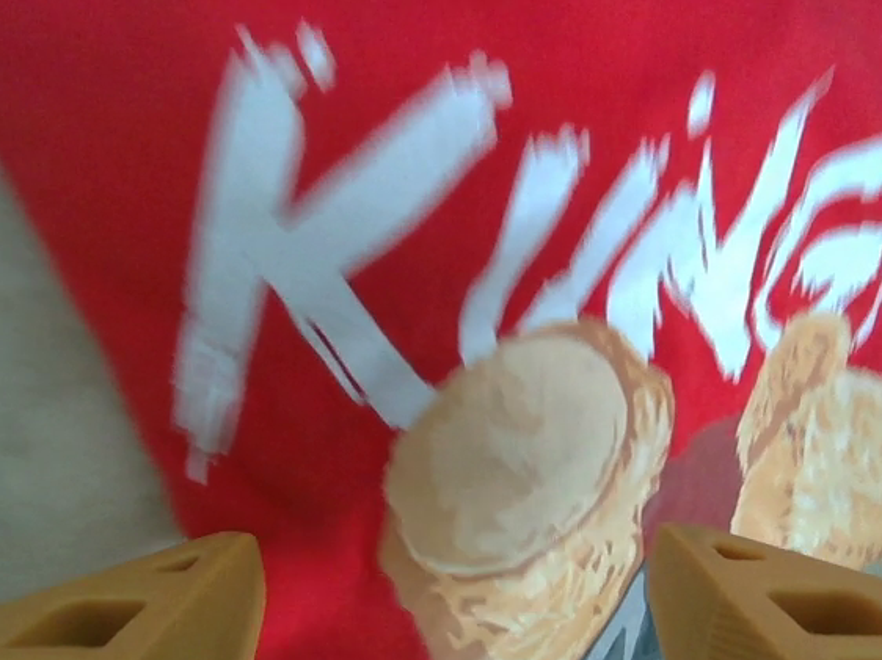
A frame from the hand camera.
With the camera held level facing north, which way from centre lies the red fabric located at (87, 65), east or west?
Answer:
west
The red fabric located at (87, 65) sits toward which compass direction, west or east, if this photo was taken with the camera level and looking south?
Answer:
east
